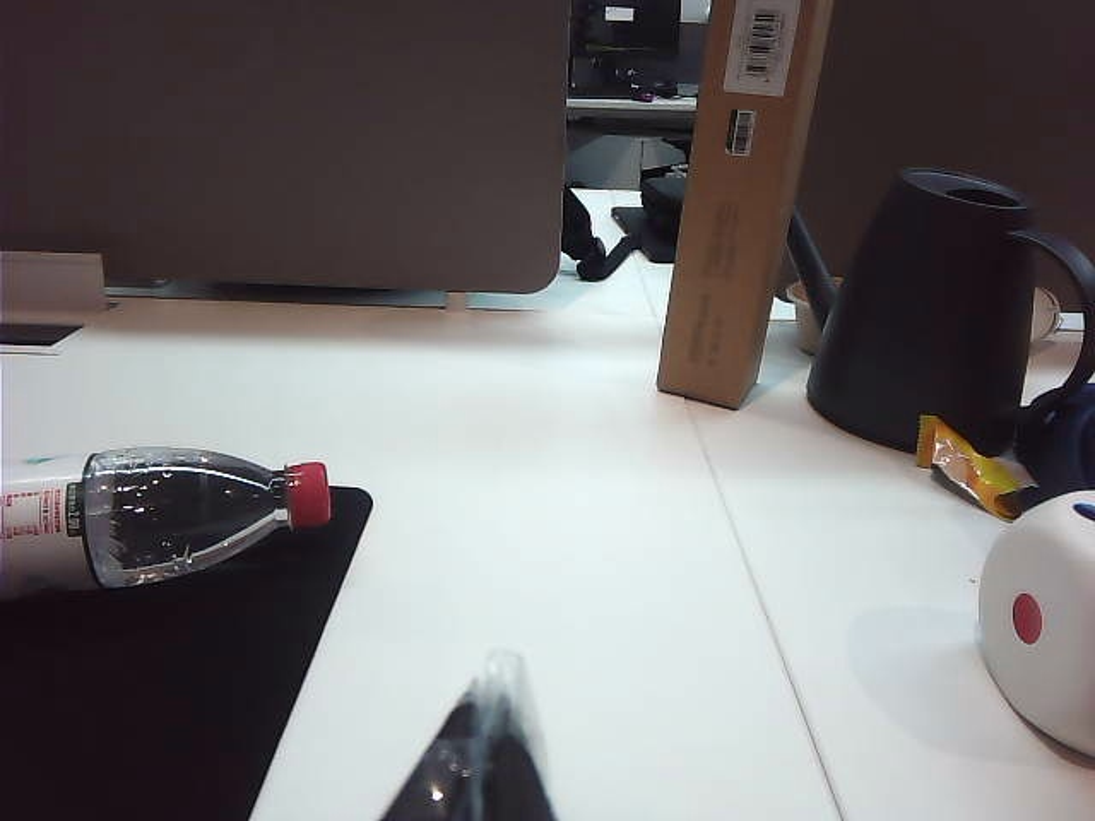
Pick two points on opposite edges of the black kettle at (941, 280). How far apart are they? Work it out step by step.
Physical span ≈ 16.8 cm
Endpoints: (941, 171), (941, 416)
Apparent span = 416 - 171 = 245 px
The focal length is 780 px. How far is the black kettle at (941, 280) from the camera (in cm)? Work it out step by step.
Depth = focal length * physical span / apparent span = 780 * 16.8 / 245 = 53.5 cm
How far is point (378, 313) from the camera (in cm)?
75.9
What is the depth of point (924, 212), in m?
0.505
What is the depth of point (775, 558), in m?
0.421
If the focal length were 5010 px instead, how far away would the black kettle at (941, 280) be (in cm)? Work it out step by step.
Depth = focal length * physical span / apparent span = 5010 * 16.8 / 245 = 343.5 cm
